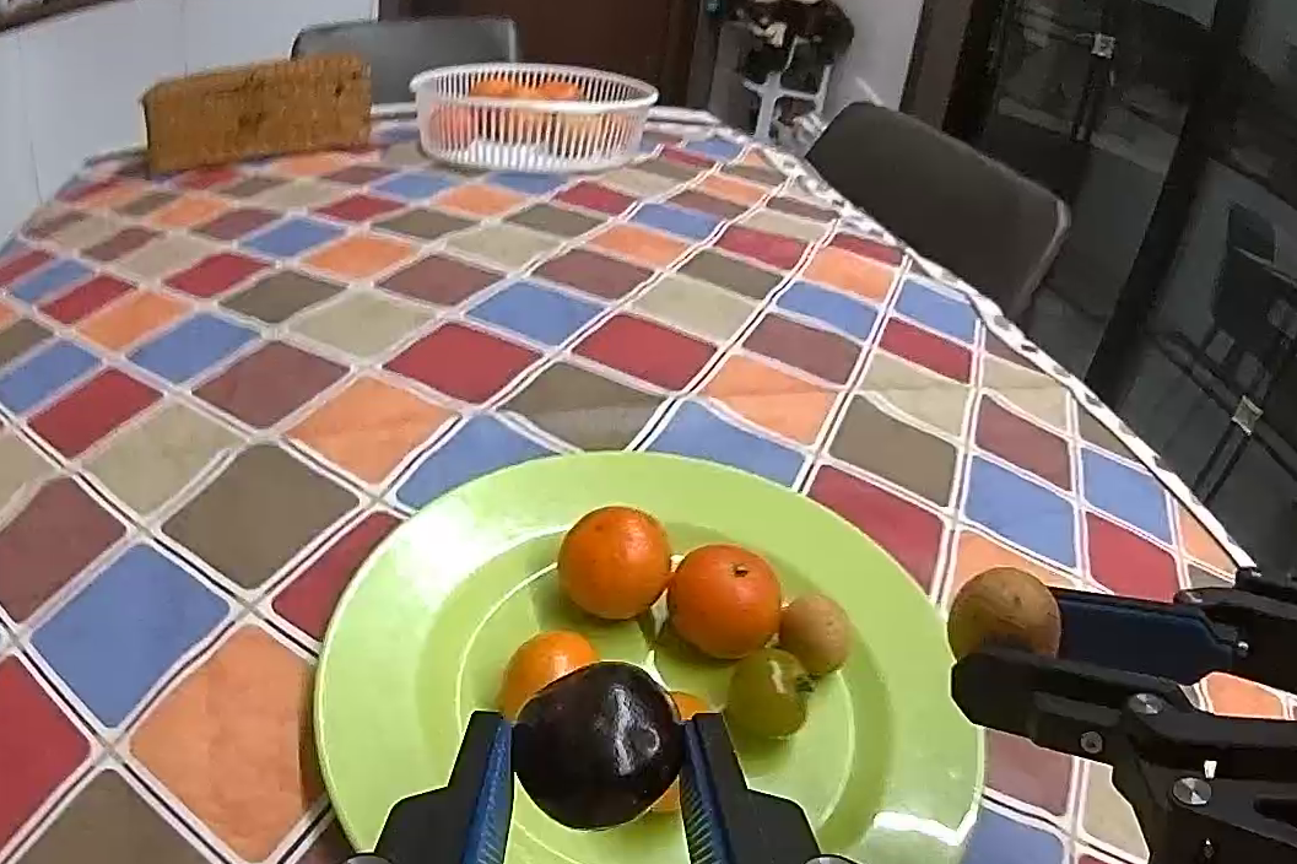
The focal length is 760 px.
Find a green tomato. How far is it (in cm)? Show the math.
Pixel: (771, 686)
Endpoints: (758, 735), (780, 650)
Span in pixels = √((780 - 758)² + (735 - 650)²) = 88 px
Real span ≈ 2.8 cm
Distance from the camera = focal length · real span / span in pixels = 760 · 2.8 / 88 = 24.2 cm
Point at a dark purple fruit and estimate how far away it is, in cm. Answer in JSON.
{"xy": [600, 741], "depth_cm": 11.2}
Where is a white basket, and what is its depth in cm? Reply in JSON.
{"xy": [593, 133], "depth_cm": 67.7}
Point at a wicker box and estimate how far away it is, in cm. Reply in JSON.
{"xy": [307, 104], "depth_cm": 66.3}
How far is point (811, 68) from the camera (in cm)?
172.4
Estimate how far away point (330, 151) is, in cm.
70.6
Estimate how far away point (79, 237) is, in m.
0.53
